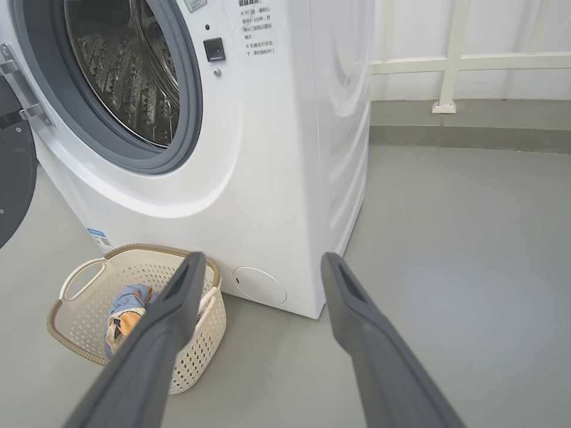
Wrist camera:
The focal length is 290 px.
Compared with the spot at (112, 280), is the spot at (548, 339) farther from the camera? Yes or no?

no

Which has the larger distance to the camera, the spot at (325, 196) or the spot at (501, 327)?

spot at (501, 327)

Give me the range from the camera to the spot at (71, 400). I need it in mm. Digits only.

446

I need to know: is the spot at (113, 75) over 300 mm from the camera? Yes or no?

yes

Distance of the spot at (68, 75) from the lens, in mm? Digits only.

440

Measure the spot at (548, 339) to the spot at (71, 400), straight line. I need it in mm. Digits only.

750

